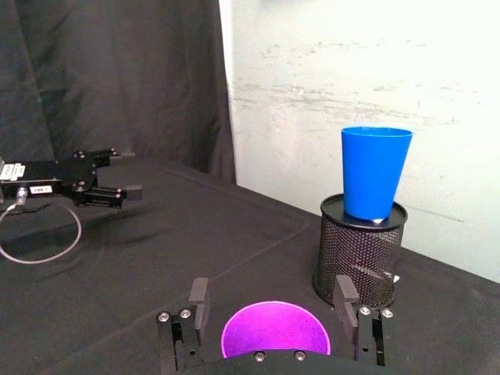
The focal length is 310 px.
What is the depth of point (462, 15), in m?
0.523
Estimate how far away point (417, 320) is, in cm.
29.8
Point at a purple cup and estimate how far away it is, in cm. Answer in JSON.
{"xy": [275, 324], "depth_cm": 20.4}
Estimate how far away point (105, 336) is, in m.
0.283
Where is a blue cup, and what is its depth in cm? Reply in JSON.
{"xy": [373, 151], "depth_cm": 26.6}
